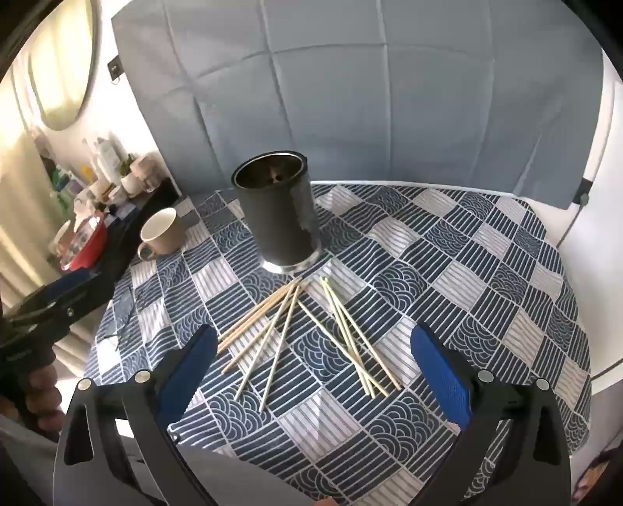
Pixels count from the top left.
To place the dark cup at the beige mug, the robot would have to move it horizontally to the left in the image.
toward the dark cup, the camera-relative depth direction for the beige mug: closer
